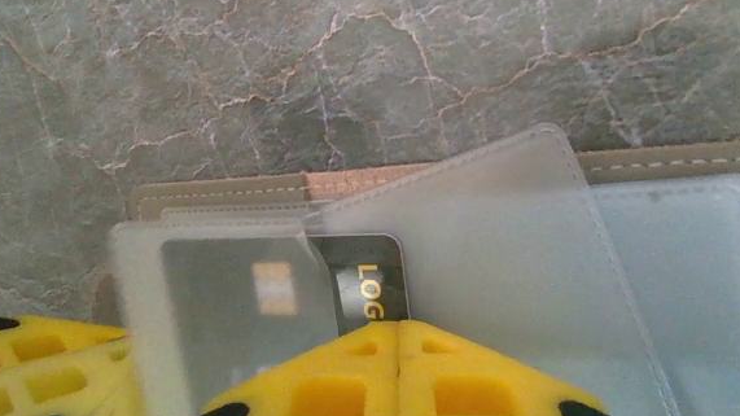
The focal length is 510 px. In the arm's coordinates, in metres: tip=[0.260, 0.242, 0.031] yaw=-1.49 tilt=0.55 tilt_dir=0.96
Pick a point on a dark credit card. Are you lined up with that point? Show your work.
Dark credit card: at (364, 263)
Where the gripper would land: (418, 329)
Error right in the picture ≈ -0.012 m
Error up in the picture ≈ 0.012 m
Picture right, in the arm's axes = (cos(yaw), sin(yaw)) = (cos(-1.49), sin(-1.49)) = (0.081, -0.997)
Picture up, in the arm's axes = (-sin(yaw), cos(yaw)) = (0.997, 0.081)
Move = error right × picture right + error up × picture up = -0.012 × (0.081, -0.997) + 0.012 × (0.997, 0.081) = (0.011, 0.013) m
Goal = tip + move = (0.260, 0.242) + (0.011, 0.013) = (0.271, 0.255) m
Distance to move = √(0.011² + 0.013²) = 0.017 m
Lined up (within 0.02 m)? 0.017 < 0.02, so yes
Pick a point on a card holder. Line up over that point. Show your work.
Card holder: at (690, 237)
Where the gripper would land: (418, 329)
Error right in the picture ≈ 0.046 m
Error up in the picture ≈ 0.023 m
Picture right, in the arm's axes = (cos(yaw), sin(yaw)) = (cos(-1.49), sin(-1.49)) = (0.081, -0.997)
Picture up, in the arm's axes = (-sin(yaw), cos(yaw)) = (0.997, 0.081)
Move = error right × picture right + error up × picture up = 0.046 × (0.081, -0.997) + 0.023 × (0.997, 0.081) = (0.027, -0.044) m
Goal = tip + move = (0.260, 0.242) + (0.027, -0.044) = (0.287, 0.198) m
Distance to move = √(0.027² + (-0.044)²) = 0.052 m
Lined up before moving (within 0.02 m)? 0.052 ≥ 0.02, so no
